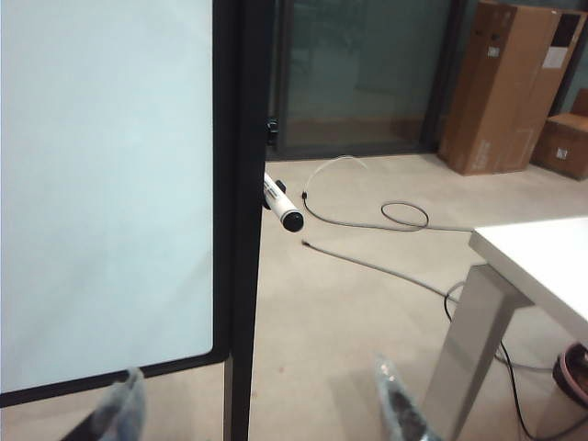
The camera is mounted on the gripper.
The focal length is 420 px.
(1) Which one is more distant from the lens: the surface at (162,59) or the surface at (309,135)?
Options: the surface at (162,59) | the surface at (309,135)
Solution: the surface at (309,135)
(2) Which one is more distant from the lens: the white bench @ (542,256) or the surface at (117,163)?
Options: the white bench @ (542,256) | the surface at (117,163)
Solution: the white bench @ (542,256)
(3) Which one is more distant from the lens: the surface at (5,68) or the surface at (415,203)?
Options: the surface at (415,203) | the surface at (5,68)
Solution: the surface at (415,203)
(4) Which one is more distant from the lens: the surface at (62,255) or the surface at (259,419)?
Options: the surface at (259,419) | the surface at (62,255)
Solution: the surface at (259,419)
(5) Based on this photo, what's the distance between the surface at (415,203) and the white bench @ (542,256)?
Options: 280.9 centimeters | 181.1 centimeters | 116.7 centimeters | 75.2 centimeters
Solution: 181.1 centimeters
